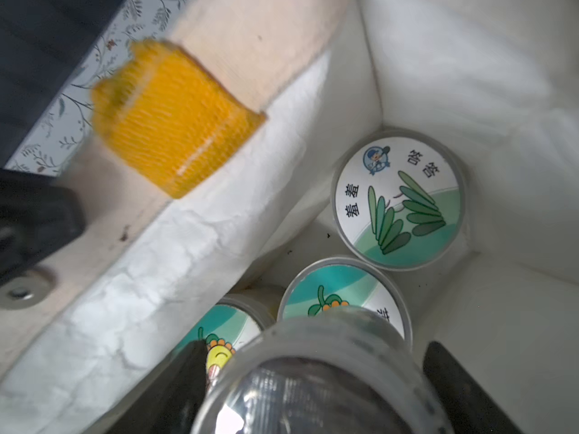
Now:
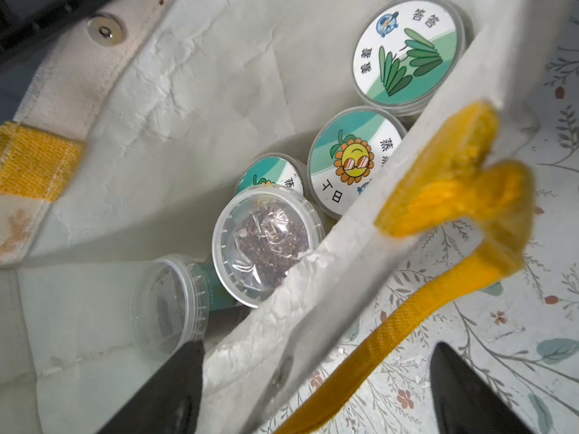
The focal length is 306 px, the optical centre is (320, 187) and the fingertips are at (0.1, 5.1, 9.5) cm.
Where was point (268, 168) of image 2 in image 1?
[221, 320]
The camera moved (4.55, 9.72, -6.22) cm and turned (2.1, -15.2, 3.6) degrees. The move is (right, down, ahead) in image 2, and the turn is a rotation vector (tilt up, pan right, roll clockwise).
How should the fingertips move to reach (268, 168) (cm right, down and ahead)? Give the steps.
Same point in image 1: (221, 320)
Lens distortion: small
Without the rotation = (221, 320) rotated by (-2.1, 15.2, -3.6) degrees = (313, 331)
Parallax in y = 331 - 168 = 163 px
Pixels from centre = 331 - 187 = 144 px
Depth = (focal length * move down - pixels from centre * move ahead) / parallax = (306 * 9.72 - 144 * (-6.22)) / 163 = (2974.32 - (-895.68)) / 163 = 3870 / 163 = 23.7 cm
Right of the camera = (x - centre x) * depth / focal length = (268 - 320) * 23.7 / 306 = -4.0 cm
Down from the camera = (y - centre y) * depth / focal length = (168 - 187) * 23.7 / 306 = -1.5 cm
Offset = (right, down, depth) - fingertips = (-4.0, -1.5, 23.7) - (0.1, 5.1, 9.5) = (-4.1, -6.6, 14.2) cm
Would closing now pinch that exact spot? no
